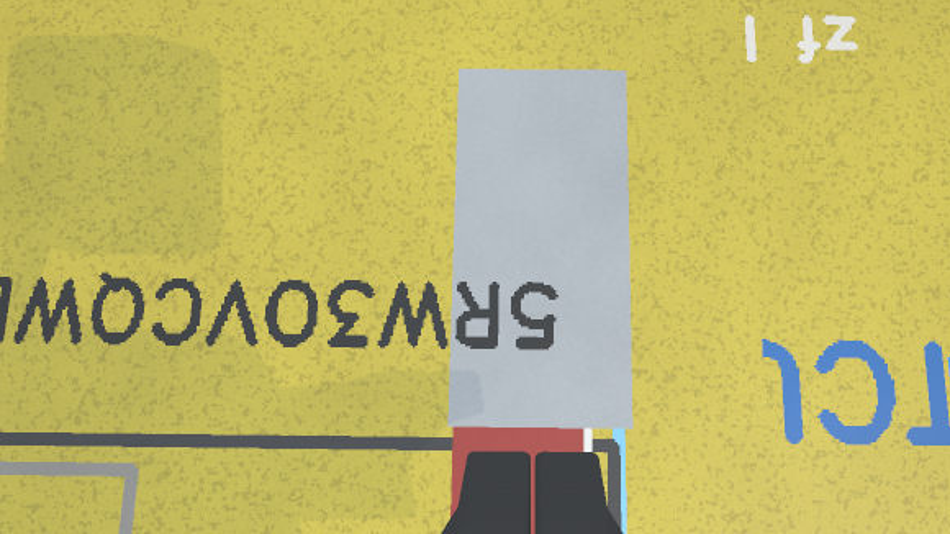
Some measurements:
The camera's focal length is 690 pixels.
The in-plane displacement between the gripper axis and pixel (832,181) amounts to 3 in right and 2 in up.
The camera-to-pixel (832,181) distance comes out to 6 in.
